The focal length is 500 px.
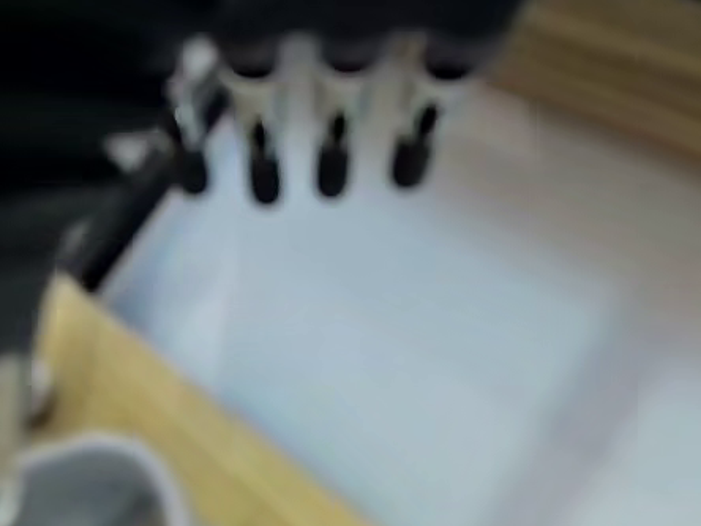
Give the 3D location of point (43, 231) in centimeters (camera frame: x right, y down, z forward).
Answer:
(-4.8, -0.5, 7.5)

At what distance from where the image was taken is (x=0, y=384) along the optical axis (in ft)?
0.331

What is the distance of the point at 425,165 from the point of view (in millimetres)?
154

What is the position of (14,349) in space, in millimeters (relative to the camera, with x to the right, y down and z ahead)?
(-69, 18, 97)

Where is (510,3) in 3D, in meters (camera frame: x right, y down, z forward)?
(0.026, -0.043, 0.087)

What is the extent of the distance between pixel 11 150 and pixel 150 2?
2.6cm

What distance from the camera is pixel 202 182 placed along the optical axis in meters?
0.157

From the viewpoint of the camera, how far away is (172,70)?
77 mm

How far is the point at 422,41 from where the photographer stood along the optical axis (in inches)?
3.69

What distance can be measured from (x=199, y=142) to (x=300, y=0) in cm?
8.1

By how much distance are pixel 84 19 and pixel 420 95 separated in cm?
8.5

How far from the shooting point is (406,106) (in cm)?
13.0

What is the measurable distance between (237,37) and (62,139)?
32 millimetres

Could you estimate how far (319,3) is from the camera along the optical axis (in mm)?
78

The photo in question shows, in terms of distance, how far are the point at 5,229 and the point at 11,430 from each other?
0.234 feet

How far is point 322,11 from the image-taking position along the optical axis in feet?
0.260

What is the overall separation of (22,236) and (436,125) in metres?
0.101

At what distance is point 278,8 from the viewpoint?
0.077 metres
